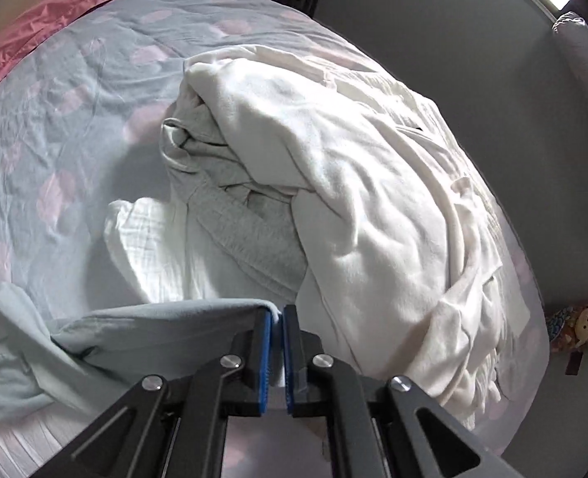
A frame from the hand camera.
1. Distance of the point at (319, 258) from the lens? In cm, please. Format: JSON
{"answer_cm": 17.0}
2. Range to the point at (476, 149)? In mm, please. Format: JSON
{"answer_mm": 904}
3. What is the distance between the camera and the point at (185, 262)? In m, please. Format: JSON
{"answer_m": 0.187}
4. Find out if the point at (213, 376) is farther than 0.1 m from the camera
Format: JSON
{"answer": false}
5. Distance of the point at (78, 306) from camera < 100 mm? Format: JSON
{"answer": false}
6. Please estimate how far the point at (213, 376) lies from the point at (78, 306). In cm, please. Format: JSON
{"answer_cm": 21.7}
